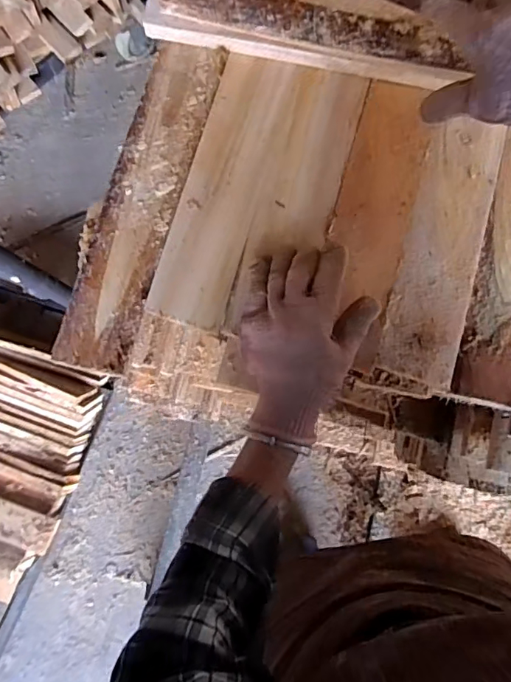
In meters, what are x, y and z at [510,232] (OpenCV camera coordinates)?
(0.245, -0.104, 0.462)

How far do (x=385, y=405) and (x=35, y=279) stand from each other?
49.3cm

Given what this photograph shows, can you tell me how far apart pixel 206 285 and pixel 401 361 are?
0.19m

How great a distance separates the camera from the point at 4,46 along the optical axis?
1.09 m

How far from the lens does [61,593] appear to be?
46.80 inches

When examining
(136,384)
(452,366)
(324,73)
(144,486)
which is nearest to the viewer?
(452,366)

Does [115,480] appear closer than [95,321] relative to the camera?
No

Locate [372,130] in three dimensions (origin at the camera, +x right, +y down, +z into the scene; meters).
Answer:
(0.117, -0.210, 0.482)

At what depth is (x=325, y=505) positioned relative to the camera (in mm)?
1218

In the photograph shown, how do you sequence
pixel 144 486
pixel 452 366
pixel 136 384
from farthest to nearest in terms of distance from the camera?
pixel 144 486 > pixel 136 384 > pixel 452 366

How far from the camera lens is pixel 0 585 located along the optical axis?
982 mm

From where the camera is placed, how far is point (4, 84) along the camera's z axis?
3.683ft

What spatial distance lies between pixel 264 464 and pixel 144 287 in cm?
19.7

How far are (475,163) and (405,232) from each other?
101mm

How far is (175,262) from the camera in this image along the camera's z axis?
1.516ft

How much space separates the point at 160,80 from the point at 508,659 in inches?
21.46

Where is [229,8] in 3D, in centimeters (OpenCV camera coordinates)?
(-2.5, -32.3, 46.9)

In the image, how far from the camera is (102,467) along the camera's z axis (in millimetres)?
1244

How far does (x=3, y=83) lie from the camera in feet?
3.68

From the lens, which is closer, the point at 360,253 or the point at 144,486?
the point at 360,253

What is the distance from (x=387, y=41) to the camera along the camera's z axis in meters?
0.46

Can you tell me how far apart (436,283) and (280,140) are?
20.8cm

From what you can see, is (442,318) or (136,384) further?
(136,384)
